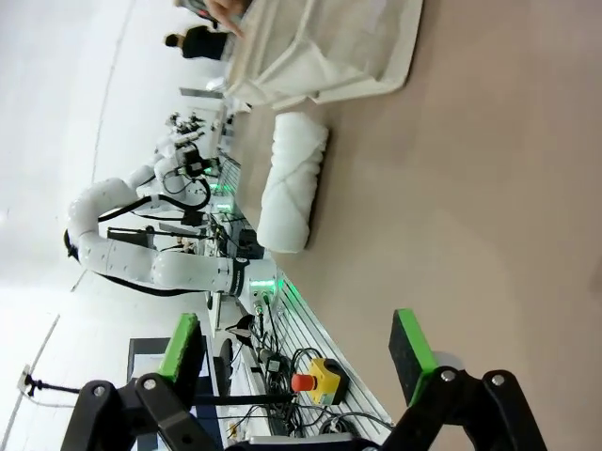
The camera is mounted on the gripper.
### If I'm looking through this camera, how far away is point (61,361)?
257.2 centimeters

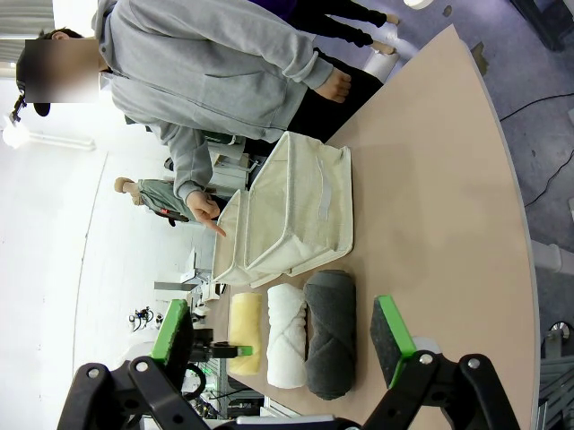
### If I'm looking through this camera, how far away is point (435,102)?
42.3 centimeters

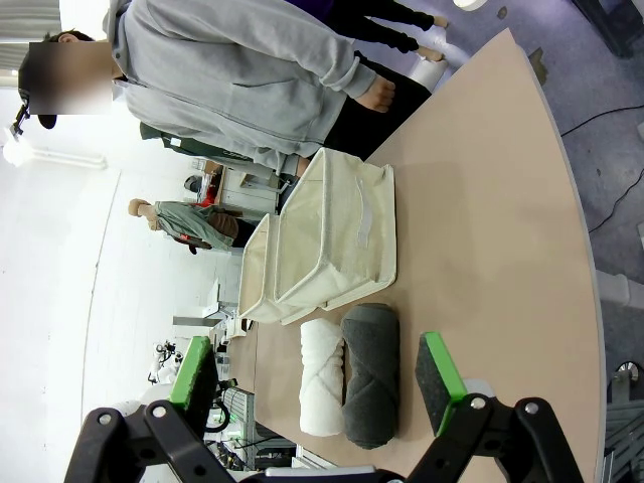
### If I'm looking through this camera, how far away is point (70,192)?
514.2 centimeters

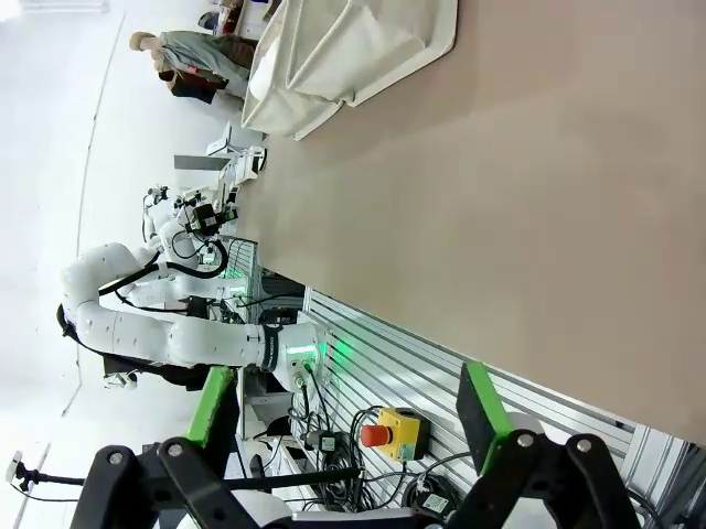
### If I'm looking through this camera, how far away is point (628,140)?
22.0 centimeters

